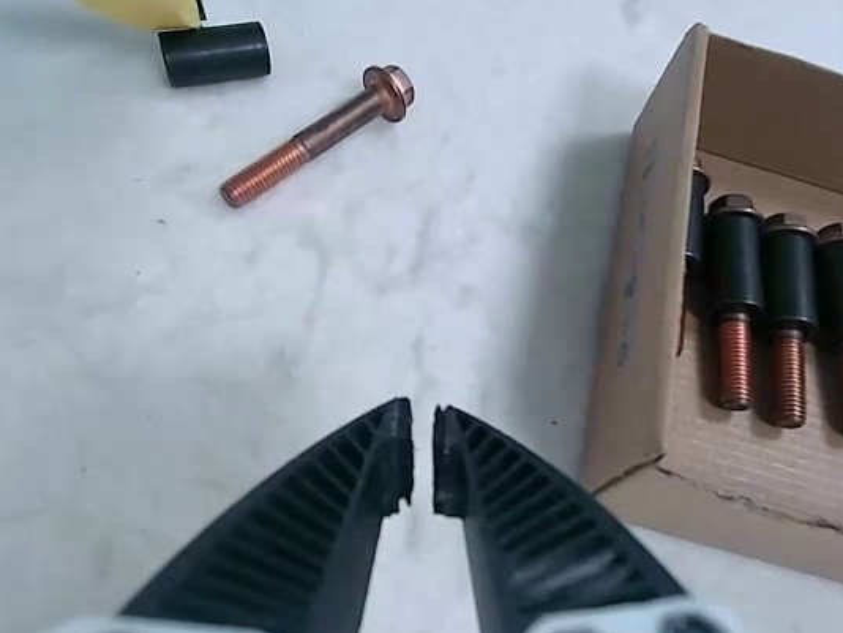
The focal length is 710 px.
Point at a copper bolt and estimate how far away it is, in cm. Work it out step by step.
Location: (387, 93)
Edge pixels: (231, 176), (409, 80)
Apparent span = sqrt((409 - 231)^2 + (176 - 80)^2) = 202 px
Real span: about 7.3 cm
Depth = focal length * real span / apparent span = 710 * 7.3 / 202 = 25.7 cm
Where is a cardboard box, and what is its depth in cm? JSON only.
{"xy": [820, 144], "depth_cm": 27.0}
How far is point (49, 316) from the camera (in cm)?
21.0
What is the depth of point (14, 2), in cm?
26.3
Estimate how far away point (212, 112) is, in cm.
25.7
